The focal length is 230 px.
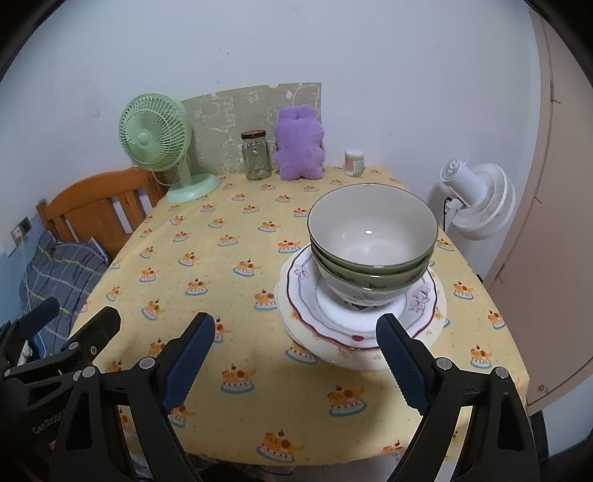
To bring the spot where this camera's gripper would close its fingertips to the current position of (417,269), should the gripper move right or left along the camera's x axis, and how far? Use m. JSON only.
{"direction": "right", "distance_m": 0.101}

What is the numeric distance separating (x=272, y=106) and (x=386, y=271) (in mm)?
624

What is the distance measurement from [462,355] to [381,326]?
8.35 inches

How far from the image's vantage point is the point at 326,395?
198 millimetres

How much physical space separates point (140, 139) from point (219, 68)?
32.0 cm

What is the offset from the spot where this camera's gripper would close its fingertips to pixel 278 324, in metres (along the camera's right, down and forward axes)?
(-0.021, 0.050, 0.141)

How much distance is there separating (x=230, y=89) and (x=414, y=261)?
0.68 metres

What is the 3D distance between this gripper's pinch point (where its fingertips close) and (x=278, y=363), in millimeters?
132

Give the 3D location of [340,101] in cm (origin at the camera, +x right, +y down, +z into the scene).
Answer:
(13.6, -45.7, 56.5)

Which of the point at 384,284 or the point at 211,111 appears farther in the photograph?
the point at 211,111

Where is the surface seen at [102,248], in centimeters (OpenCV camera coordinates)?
(-91.9, -2.6, 80.2)

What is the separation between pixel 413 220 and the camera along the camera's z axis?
0.22 meters

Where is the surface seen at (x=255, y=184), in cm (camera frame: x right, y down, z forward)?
(-10.7, -19.2, 60.2)

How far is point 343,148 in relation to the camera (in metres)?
0.66

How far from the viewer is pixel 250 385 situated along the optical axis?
0.690 ft

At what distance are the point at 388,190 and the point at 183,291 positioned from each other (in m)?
0.32

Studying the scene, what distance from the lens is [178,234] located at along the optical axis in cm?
44.3

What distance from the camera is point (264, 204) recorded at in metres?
0.51

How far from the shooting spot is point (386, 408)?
17.8cm

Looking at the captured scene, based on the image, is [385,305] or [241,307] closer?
[385,305]

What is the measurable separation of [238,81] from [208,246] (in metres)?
0.50

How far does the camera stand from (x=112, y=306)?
0.29 m

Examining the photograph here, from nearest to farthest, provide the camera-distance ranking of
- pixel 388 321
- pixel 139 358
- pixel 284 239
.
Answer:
pixel 388 321 → pixel 139 358 → pixel 284 239

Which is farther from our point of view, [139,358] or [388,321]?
[139,358]

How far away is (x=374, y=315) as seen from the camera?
24.2 cm

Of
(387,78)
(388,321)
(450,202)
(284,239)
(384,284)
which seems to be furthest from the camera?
(450,202)

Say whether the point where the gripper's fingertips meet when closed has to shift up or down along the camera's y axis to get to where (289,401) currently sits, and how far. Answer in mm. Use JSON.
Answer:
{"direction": "down", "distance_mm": 111}
